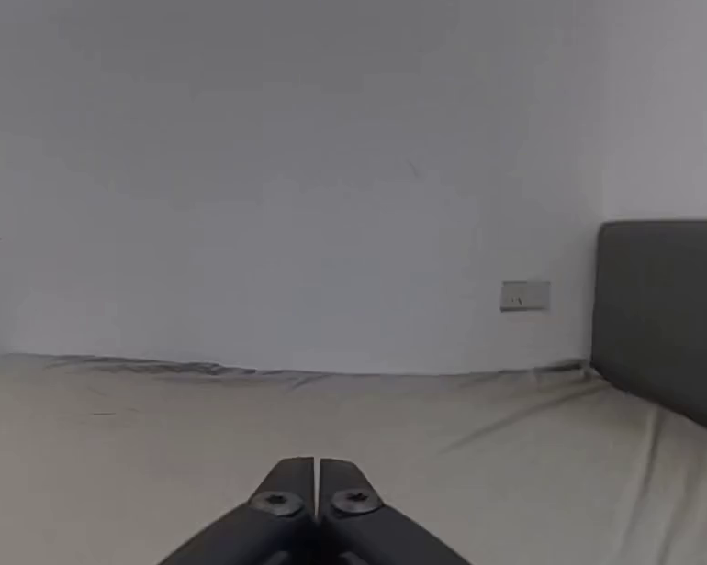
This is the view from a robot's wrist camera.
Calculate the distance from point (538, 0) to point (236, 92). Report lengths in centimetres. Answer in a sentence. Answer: In the real scene, point (538, 0) and point (236, 92) are separated by 108.9 cm, point to point.
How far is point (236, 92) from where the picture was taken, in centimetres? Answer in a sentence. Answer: The distance between the lens and point (236, 92) is 151.1 cm.
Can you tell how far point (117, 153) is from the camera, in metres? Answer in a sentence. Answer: The distance between the lens and point (117, 153) is 1.494 m.
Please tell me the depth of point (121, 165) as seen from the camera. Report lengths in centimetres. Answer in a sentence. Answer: Point (121, 165) has a depth from the camera of 149.9 cm.
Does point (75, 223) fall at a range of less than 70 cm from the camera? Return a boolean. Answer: False
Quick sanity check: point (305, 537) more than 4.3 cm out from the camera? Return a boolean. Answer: True
